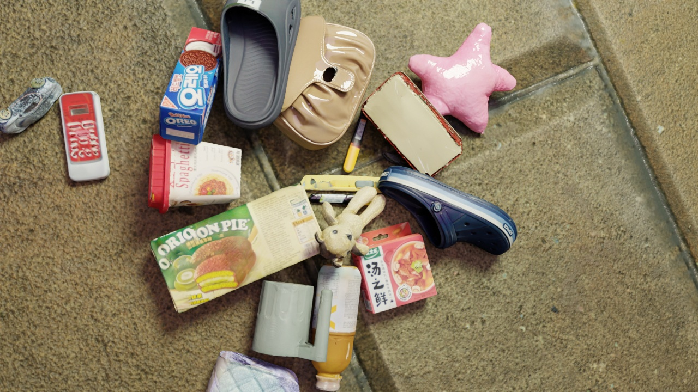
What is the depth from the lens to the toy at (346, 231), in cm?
77.0
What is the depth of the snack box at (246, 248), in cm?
76.3
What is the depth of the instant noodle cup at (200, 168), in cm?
74.1
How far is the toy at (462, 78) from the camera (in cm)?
86.0
